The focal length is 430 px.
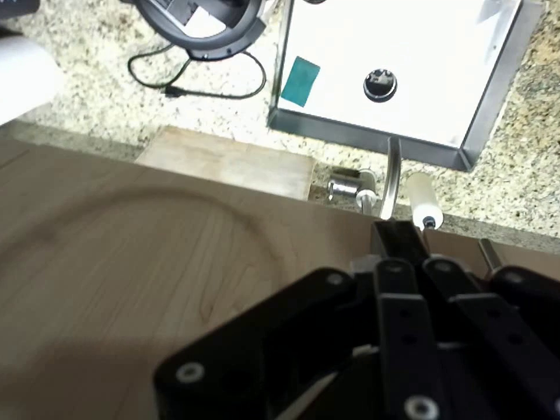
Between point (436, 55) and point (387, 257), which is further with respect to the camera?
point (436, 55)

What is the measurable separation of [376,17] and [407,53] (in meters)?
0.12

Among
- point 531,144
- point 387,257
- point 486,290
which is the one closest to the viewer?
point 486,290

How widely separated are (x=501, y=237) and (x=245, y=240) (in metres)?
0.89

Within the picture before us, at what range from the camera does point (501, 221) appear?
105.9 cm

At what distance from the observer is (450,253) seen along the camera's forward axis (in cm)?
39.0

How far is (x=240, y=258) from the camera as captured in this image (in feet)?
1.14

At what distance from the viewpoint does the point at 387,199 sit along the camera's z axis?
704 millimetres

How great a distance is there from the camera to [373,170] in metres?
1.04

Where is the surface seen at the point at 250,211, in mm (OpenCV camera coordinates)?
(-27, 1, 405)

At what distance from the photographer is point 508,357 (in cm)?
8.0

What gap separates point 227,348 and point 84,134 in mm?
1128

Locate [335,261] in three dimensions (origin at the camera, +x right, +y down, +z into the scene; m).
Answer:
(0.047, 0.043, 0.357)

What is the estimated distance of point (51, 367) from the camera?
250 mm

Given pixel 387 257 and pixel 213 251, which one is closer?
pixel 387 257

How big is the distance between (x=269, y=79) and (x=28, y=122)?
0.61 meters

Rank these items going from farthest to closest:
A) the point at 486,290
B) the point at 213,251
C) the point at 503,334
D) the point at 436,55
1. the point at 436,55
2. the point at 213,251
3. the point at 486,290
4. the point at 503,334

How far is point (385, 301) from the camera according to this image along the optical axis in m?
0.10

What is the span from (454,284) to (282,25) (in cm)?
90.6

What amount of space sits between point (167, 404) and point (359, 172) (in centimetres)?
99.8

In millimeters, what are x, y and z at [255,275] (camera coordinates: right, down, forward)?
(-18, 50, 331)

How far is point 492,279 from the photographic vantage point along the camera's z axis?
0.401 ft

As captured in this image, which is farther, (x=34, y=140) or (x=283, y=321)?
(x=34, y=140)
